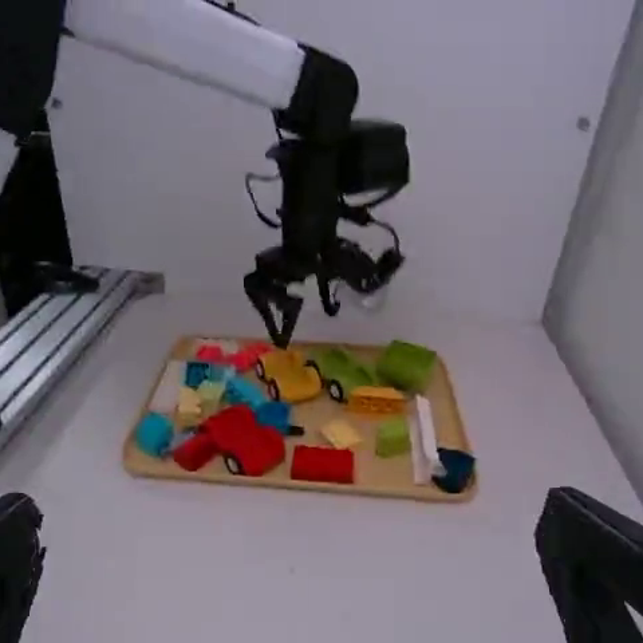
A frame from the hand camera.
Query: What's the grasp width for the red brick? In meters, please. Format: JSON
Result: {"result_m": 0.036}
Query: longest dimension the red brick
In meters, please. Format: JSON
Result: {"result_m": 0.063}
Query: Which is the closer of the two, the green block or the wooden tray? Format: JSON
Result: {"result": "wooden tray"}
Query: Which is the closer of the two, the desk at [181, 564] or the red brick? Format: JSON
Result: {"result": "desk"}
